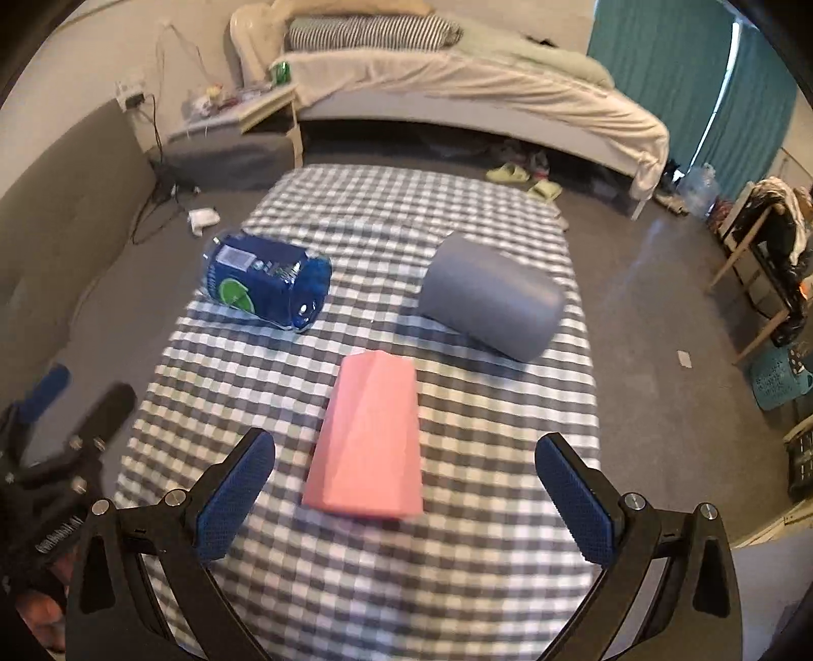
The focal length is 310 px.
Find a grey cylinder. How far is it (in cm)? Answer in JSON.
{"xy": [491, 305], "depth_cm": 21.1}
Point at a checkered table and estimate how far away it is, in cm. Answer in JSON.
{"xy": [458, 585], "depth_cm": 16.0}
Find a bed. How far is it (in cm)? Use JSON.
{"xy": [458, 87], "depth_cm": 100.7}
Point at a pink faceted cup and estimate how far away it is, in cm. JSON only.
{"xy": [371, 435], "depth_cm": 16.2}
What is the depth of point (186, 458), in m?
0.191
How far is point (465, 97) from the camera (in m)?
1.039
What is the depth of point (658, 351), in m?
0.877
